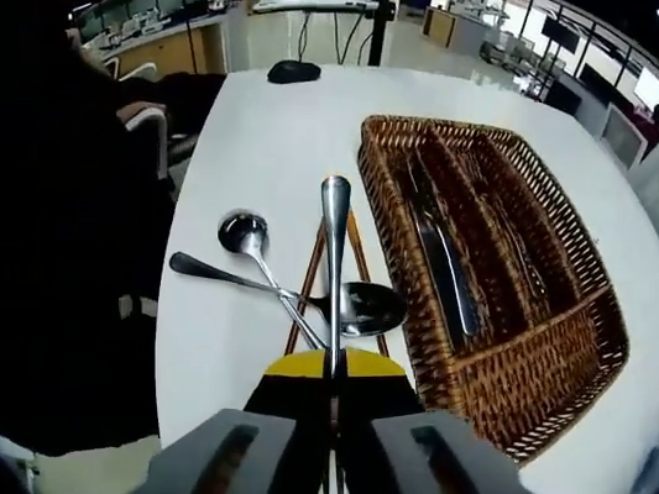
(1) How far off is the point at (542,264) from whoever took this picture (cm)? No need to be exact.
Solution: I'd estimate 21 cm.
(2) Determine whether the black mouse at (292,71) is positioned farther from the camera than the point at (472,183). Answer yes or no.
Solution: Yes.
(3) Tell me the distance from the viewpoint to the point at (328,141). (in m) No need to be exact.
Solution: 0.31 m from the camera.
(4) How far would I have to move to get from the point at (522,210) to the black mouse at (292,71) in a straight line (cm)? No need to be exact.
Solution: Somewhere around 44 cm.
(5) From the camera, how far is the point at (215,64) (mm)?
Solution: The camera is 1537 mm from the point at (215,64).
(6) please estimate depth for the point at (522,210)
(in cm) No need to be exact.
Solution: Somewhere near 23 cm.
